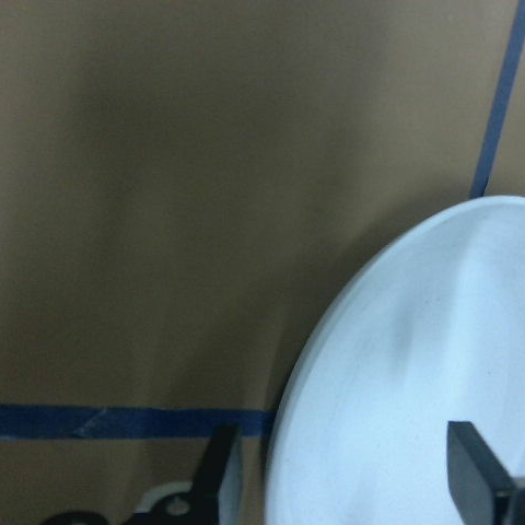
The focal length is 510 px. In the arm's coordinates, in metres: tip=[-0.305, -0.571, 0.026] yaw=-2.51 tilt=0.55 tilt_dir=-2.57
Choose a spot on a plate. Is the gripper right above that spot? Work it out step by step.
Plate: pixel (481, 319)
Spot straight below the gripper: (300, 416)
Offset right in the picture ≈ 0.098 m
Offset up in the picture ≈ 0.020 m
Picture right, in the arm's axes = (cos(yaw), sin(yaw)) = (cos(-2.51), sin(-2.51)) = (-0.807, -0.590)
Picture up, in the arm's axes = (-sin(yaw), cos(yaw)) = (0.590, -0.807)
Move = offset right × picture right + offset up × picture up = 0.098 × (-0.807, -0.590) + 0.020 × (0.590, -0.807) = (-0.067, -0.074) m
New position = tip + move = (-0.305, -0.571) + (-0.067, -0.074) = (-0.372, -0.645) m
Distance to move = √((-0.067)² + (-0.074)²) = 0.100 m
Lined up (within 0.02 m)? 0.100 ≥ 0.02, so no
